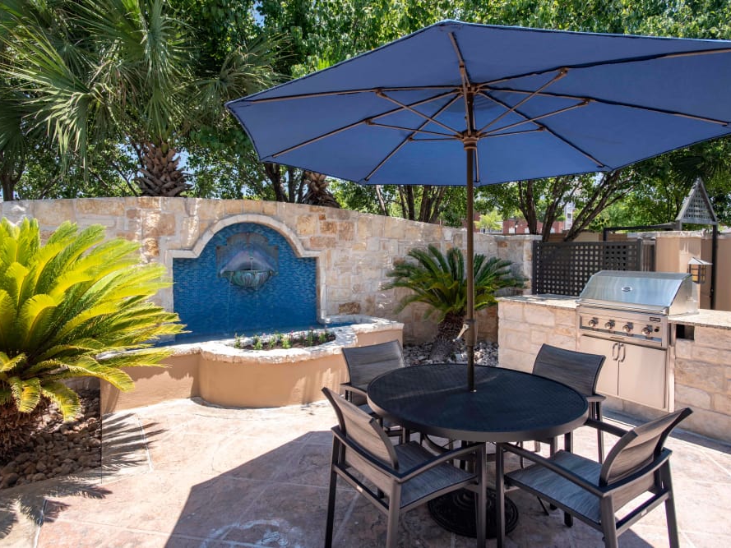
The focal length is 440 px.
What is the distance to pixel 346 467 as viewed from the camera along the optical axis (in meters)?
2.58

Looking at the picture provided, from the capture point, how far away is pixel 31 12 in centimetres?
552

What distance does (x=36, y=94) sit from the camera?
6262 millimetres

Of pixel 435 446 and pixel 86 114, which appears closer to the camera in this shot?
pixel 435 446

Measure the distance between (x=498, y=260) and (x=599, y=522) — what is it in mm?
5418

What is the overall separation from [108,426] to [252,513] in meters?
2.17

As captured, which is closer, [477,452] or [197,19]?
[477,452]

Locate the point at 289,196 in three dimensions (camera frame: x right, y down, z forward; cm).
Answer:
(-181, -186, 1074)

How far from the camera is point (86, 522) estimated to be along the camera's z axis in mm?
2822

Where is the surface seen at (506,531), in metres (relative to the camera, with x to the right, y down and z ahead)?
(0.83, 1.53, 2.61)

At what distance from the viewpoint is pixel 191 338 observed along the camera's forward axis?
225 inches

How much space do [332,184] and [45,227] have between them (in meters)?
9.08

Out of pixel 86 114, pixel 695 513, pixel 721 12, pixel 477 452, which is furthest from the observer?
pixel 721 12

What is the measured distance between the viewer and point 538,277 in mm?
6322

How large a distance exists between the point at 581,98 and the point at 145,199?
4.83 m

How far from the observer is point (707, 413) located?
3.87 metres

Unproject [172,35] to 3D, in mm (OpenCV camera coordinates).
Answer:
(-2387, -2950, 5558)

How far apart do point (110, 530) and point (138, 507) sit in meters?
0.25

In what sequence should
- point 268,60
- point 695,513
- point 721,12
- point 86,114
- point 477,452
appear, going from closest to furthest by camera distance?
point 477,452
point 695,513
point 86,114
point 268,60
point 721,12

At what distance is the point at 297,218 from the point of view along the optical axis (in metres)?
6.47

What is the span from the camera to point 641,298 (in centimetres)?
418

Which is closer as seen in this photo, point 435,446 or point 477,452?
point 477,452

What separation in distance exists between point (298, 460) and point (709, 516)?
283 cm
